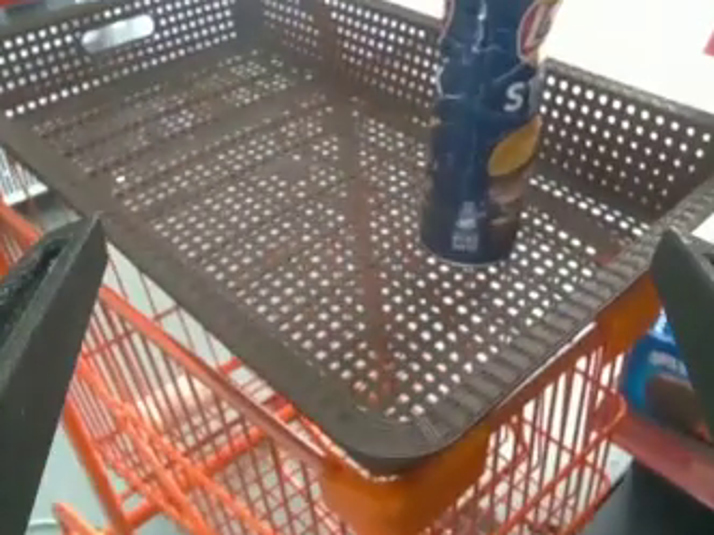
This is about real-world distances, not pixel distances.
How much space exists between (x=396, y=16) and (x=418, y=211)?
200 mm

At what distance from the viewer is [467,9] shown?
0.359 meters

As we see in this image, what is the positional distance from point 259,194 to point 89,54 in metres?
0.241

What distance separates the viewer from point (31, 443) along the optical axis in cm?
9.5

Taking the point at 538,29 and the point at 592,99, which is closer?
the point at 538,29

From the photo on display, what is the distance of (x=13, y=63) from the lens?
0.589m

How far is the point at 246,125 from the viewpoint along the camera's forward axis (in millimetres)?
602

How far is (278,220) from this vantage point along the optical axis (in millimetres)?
504

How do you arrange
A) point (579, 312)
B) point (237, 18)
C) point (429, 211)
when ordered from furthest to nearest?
point (237, 18), point (429, 211), point (579, 312)

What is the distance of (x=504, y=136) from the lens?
0.400 metres

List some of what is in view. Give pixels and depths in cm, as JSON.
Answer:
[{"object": "tall dark blue crisp tube", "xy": [502, 108], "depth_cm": 38.7}]

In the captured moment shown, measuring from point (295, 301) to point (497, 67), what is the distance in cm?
17.9

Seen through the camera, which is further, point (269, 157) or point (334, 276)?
point (269, 157)

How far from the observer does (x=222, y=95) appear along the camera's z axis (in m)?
0.640

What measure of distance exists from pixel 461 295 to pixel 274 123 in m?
0.251

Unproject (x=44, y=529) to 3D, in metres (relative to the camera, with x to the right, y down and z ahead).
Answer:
(-0.533, 0.445, 1.160)

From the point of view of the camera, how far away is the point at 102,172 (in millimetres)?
544

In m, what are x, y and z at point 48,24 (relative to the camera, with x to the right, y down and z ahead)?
(-0.265, -0.208, 0.597)
